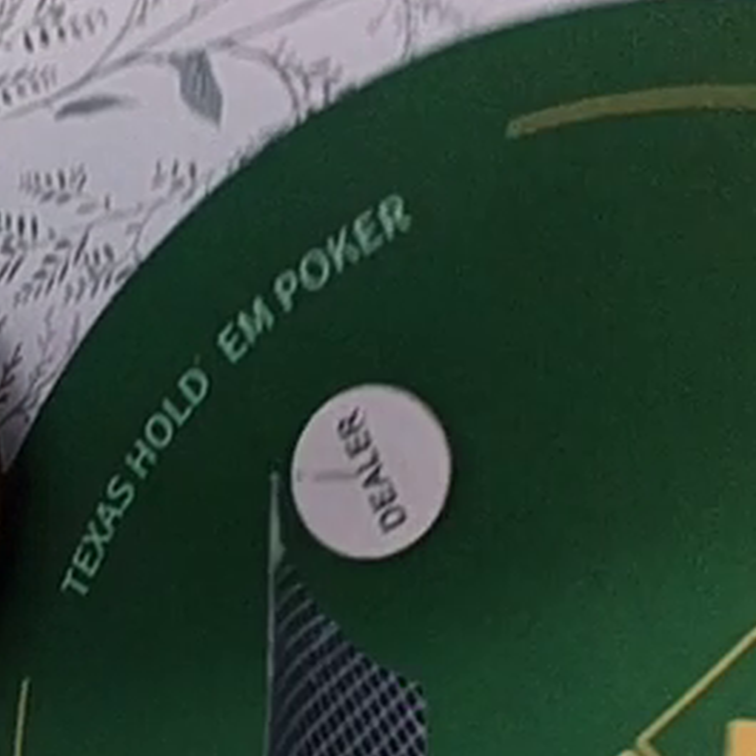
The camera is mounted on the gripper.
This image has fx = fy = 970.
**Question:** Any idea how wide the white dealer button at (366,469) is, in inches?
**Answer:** Probably around 1.9 in.

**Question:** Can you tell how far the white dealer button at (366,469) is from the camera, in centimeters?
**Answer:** Looks like 26.5 cm.

